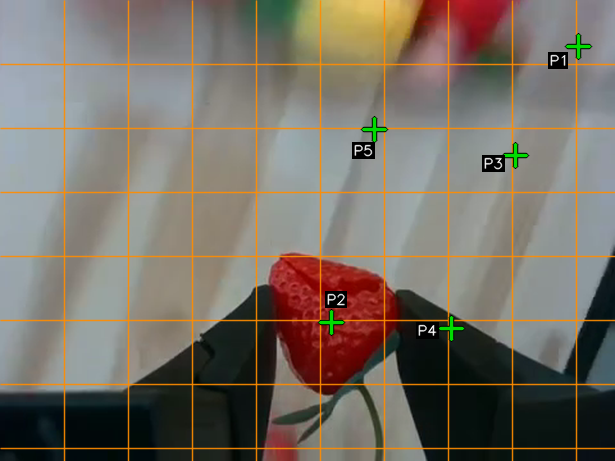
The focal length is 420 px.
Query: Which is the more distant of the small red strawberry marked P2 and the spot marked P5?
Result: spot marked P5
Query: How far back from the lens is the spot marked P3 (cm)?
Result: 24.0
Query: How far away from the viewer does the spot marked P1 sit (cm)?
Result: 23.7
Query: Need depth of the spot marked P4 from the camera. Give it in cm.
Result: 8.1
